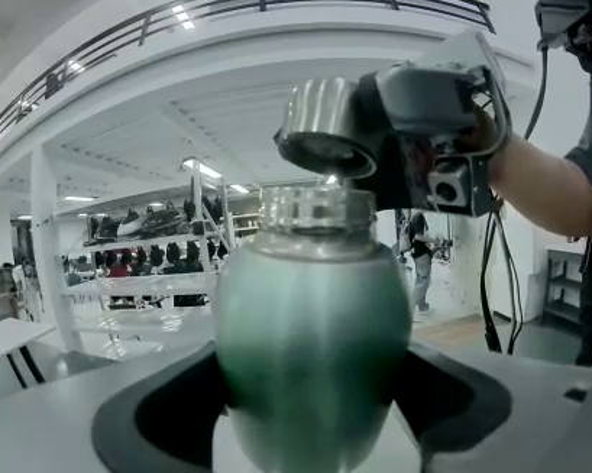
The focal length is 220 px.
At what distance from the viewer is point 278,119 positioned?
2.835 meters

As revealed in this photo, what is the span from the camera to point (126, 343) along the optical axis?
2.276m

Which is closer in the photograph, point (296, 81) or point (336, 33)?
point (336, 33)

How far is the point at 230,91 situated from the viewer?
204.4 cm

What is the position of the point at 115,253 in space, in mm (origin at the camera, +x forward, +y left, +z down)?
(2304, 2255, 216)

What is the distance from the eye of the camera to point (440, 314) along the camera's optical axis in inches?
97.57

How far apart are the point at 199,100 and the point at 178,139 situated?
1.124m

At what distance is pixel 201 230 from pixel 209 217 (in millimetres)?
240

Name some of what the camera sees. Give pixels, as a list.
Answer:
- cup [313,347]
- lid [324,129]

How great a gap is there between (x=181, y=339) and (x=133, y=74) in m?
2.159

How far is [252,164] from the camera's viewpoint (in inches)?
191.16

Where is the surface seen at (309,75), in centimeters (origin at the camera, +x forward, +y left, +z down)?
(158.3, -9.5, -134.8)

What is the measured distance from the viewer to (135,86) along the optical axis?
1.422 m

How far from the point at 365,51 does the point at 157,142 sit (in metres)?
3.091

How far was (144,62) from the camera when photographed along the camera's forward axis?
4.425 feet

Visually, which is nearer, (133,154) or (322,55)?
(322,55)

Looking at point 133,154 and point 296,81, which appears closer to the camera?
point 296,81

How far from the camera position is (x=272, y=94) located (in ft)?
7.232
